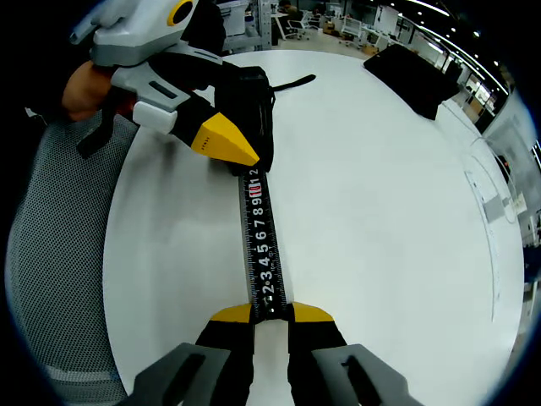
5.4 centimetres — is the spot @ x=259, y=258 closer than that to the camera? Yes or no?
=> No.
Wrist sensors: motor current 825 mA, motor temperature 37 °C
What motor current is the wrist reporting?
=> The wrist is reporting a motor current of 825 mA.
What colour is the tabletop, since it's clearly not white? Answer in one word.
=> White
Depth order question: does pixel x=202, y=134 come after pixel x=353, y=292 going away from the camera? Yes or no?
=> No.
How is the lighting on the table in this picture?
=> Bright, with dark corners
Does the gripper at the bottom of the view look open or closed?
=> Nearly closed, holding the strip
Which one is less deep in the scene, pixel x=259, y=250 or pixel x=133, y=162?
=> Pixel x=259, y=250.
